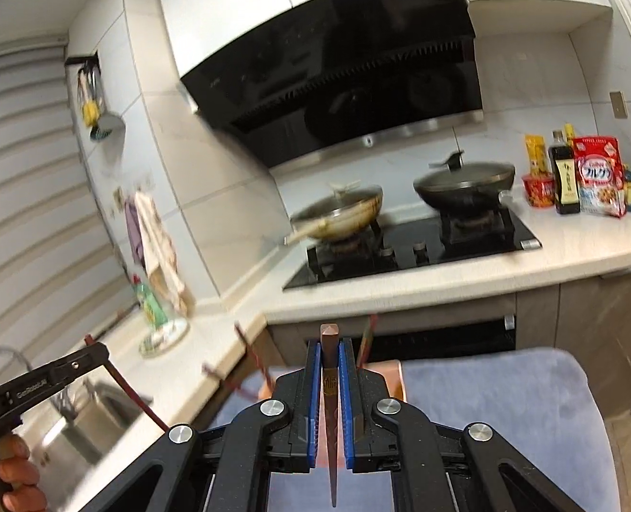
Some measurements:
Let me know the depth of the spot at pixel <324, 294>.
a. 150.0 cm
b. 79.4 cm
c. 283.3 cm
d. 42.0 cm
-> b
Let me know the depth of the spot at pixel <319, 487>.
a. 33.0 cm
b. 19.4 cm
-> a
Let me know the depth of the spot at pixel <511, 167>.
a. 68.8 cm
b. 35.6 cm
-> a
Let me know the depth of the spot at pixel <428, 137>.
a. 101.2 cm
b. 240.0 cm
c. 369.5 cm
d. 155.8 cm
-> a
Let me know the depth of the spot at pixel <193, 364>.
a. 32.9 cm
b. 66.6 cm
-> b
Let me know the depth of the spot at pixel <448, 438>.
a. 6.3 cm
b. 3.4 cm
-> a
